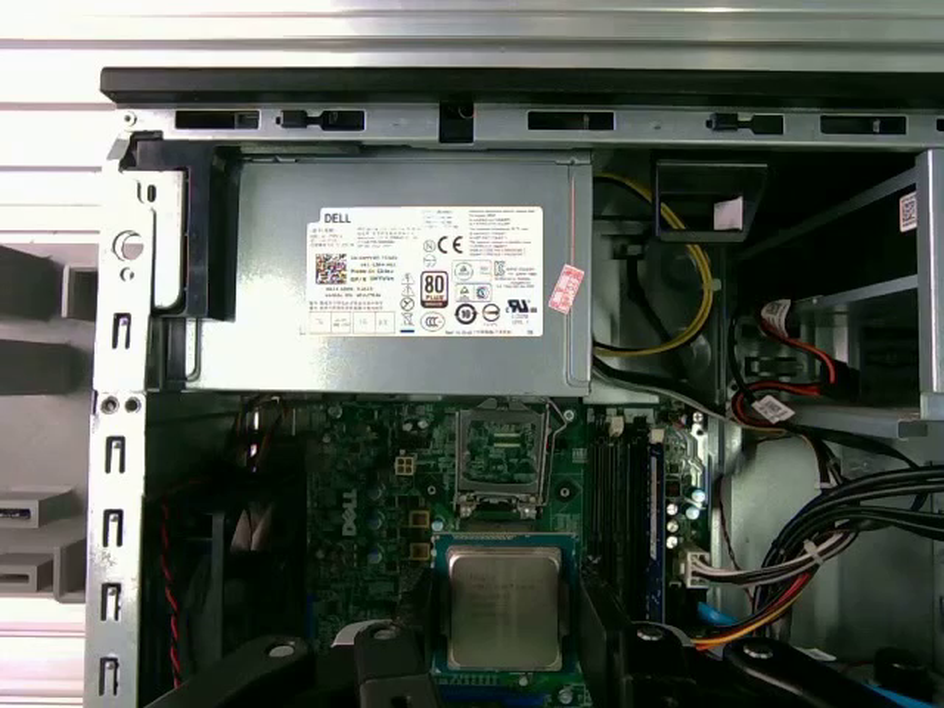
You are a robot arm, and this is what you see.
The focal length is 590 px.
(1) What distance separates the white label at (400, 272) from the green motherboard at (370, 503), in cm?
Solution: About 18.0 cm apart.
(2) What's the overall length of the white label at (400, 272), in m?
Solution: I'd put the white label at (400, 272) at 0.077 m.
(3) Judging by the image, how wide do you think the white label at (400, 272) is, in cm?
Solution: Maybe 4.3 cm.
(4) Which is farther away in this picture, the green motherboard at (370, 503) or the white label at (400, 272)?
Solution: The green motherboard, by depth.
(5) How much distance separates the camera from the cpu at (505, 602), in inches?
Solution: Estimated at 5.9 in.
